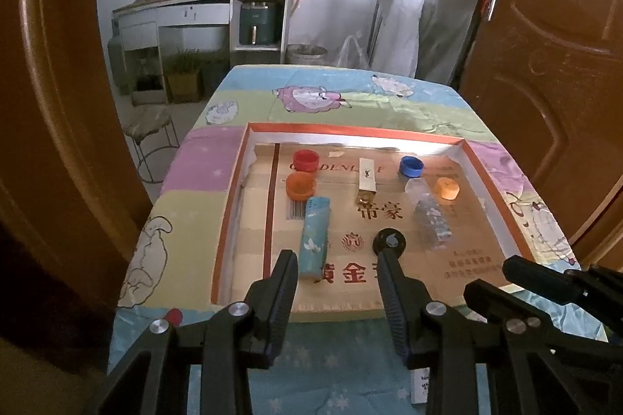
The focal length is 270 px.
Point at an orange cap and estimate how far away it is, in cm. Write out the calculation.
Pixel: (299, 183)
Edges: (285, 186), (314, 186)
Size in the image = 314 − 285 = 29 px
Physical size ≈ 2.9 cm
Distance from the camera = focal length × physical size ÷ size in the image = 270 × 2.9 ÷ 29 = 27.0 cm
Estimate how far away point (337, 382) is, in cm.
16.0
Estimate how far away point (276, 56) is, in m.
1.545
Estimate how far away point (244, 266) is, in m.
0.215
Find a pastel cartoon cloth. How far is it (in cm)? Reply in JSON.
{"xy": [336, 389], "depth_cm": 15.6}
